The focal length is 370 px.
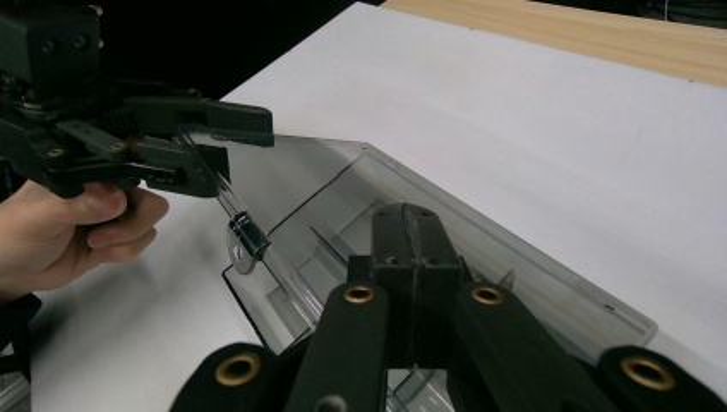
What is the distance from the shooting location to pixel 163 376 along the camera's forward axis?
9.99 inches

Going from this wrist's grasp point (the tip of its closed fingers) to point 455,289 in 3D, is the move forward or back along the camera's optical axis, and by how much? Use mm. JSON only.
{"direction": "back", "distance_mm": 36}

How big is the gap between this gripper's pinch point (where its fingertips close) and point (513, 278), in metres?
0.114

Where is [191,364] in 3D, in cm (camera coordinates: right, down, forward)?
(-11.7, 10.9, 25.3)

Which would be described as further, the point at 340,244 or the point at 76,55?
the point at 340,244

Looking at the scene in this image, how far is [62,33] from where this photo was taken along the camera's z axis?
0.617 feet

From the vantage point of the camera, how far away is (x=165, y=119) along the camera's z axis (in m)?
0.221

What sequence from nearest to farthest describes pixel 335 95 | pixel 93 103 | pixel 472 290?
pixel 472 290 → pixel 93 103 → pixel 335 95

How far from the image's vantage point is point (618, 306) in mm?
190

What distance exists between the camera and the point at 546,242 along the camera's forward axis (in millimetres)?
226

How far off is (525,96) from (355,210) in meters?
0.170

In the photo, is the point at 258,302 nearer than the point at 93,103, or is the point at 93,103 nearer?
the point at 93,103

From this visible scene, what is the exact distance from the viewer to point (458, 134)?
304 mm

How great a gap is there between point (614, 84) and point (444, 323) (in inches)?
11.62

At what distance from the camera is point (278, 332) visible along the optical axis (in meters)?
0.246

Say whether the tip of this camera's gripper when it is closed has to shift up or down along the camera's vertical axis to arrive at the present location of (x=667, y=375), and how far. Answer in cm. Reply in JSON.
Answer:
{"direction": "down", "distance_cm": 1.8}

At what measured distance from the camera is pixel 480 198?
26.0cm

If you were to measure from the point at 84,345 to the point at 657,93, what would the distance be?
0.475 m

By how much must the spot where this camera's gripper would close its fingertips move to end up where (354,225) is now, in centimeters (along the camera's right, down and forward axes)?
(-1.5, 0.8, 16.4)

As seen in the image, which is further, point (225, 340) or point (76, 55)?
point (225, 340)

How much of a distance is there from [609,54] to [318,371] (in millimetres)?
401

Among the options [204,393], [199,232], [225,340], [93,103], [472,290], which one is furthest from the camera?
[199,232]

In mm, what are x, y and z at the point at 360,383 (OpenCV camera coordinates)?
(0, 24, 50)

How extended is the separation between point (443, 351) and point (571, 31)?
405mm

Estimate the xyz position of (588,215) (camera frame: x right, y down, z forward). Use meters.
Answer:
(0.139, 0.006, 0.228)

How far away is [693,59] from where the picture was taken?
30.3 cm

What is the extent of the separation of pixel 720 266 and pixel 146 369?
1.160ft
